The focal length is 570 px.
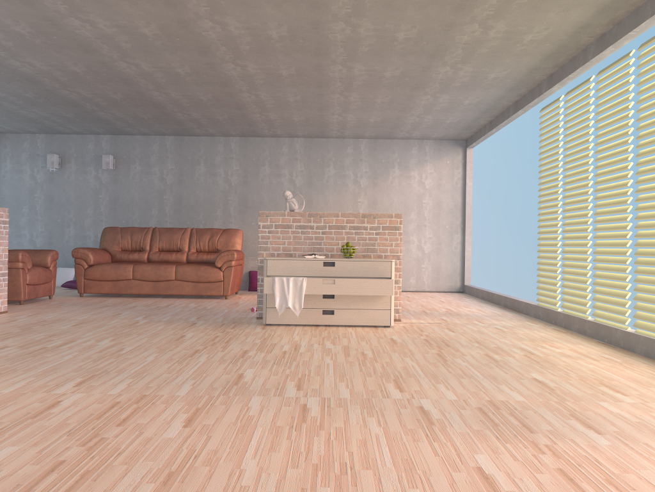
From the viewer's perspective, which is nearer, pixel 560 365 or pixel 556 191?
pixel 560 365

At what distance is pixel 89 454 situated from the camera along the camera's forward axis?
1947 millimetres

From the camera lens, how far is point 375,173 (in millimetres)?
9205

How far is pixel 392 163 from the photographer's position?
9210 millimetres

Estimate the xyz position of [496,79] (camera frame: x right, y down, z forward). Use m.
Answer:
(1.74, -1.72, 5.84)

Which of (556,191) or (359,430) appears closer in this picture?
(359,430)

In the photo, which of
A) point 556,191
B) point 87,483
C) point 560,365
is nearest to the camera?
point 87,483

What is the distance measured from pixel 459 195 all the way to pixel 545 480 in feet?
25.3

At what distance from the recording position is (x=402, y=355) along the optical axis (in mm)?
3801

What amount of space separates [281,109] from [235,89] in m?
1.00

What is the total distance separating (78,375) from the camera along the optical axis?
10.1 ft

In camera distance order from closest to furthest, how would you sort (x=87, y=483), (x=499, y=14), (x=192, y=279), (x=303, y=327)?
(x=87, y=483) < (x=499, y=14) < (x=303, y=327) < (x=192, y=279)

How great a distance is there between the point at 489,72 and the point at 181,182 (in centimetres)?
541

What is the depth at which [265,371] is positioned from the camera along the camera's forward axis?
3.26 meters

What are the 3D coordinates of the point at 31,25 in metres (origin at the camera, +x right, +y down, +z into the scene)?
(-2.40, -1.78, 4.60)

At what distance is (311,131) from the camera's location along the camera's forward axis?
868 centimetres

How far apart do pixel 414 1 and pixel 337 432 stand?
3108 millimetres

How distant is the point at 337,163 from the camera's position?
362 inches

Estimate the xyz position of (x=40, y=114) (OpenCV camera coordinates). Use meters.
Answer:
(-3.96, -1.81, 7.83)

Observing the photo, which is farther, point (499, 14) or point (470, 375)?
point (499, 14)

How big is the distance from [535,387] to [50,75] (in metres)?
5.59

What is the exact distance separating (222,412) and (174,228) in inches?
244

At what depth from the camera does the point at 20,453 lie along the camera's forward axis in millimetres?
1943
